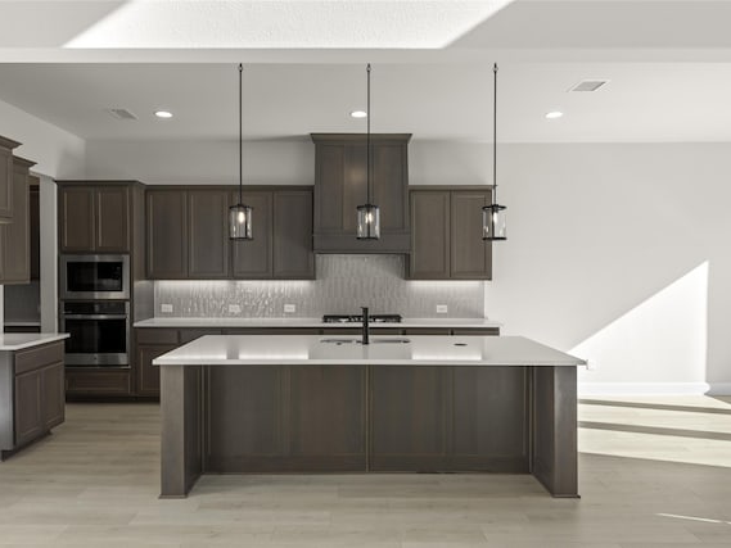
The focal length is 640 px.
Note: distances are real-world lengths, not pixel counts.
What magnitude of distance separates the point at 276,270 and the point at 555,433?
12.3ft

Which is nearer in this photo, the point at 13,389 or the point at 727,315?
the point at 13,389

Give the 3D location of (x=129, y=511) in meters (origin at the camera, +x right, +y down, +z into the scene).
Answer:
(-1.35, 1.36, 3.64)

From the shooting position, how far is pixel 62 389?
17.7 feet

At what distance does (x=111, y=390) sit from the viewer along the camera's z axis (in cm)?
654

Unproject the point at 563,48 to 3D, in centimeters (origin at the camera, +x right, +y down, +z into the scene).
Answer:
(94, -107, 302)

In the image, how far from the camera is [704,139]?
694 cm

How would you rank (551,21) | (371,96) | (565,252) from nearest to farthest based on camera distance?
(551,21) → (371,96) → (565,252)

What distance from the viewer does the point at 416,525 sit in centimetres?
345

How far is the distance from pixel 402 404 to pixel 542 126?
11.4ft

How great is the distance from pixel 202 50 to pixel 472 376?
8.68 feet

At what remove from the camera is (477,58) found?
10.2ft

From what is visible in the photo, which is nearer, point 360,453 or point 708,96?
point 360,453

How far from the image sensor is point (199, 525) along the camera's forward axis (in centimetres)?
344

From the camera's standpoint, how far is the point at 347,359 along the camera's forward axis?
3.79 m

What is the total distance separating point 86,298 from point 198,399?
294 cm

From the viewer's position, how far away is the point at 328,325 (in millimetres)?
6480

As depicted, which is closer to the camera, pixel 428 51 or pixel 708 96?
pixel 428 51

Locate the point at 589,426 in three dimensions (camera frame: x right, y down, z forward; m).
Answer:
(1.97, 1.35, 5.63)

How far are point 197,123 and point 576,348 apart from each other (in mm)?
4694

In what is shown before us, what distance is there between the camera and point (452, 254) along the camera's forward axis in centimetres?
675

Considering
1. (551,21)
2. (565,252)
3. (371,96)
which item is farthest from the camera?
(565,252)

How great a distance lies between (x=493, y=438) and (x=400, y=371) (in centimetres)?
78
